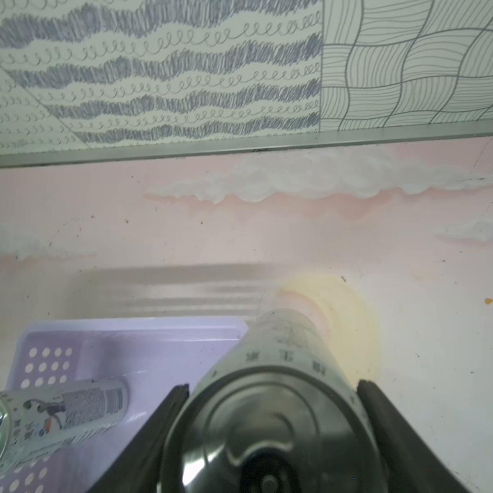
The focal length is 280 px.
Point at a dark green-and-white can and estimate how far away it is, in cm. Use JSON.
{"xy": [13, 427], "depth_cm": 20.9}
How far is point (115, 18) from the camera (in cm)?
30.3
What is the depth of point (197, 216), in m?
0.413
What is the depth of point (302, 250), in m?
0.373
